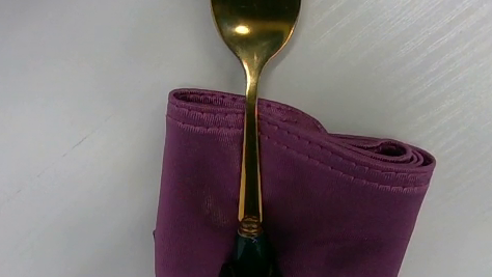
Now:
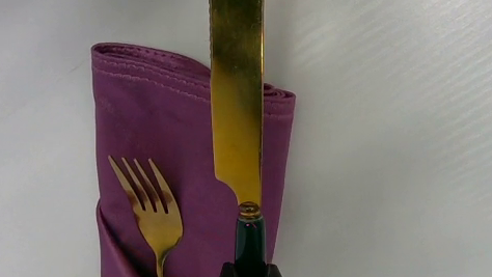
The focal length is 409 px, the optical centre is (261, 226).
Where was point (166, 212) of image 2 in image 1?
out of view
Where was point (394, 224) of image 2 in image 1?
out of view
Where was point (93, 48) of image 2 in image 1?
moved
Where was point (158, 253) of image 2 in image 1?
out of view
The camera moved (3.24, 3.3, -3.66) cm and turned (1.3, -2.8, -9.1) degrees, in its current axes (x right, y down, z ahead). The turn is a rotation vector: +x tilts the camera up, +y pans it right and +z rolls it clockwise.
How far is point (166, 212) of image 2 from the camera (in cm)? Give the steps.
Match in image 1: out of view, so can't triangulate
Depth by eye ≈ 18.4 cm
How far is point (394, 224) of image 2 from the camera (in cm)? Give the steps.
Match in image 1: out of view, so can't triangulate
Depth by eye ≈ 17.6 cm
